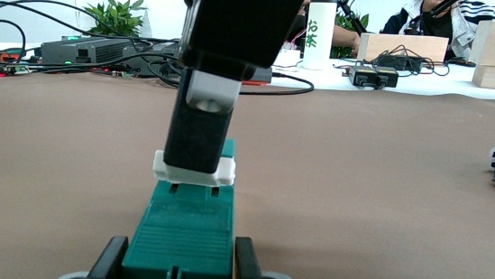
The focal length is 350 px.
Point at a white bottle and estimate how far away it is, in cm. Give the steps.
Pixel: (317, 44)
Endpoints: (306, 25), (332, 29)
Span in the image = √((332 − 306)² + (29 − 25)²) = 26 px
True span ≈ 6.8 cm
Distance from the camera = focal length × true span / span in the image = 350 × 6.8 / 26 = 91.5 cm
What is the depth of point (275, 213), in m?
0.232
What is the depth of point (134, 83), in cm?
61.5
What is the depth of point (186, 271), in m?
0.132
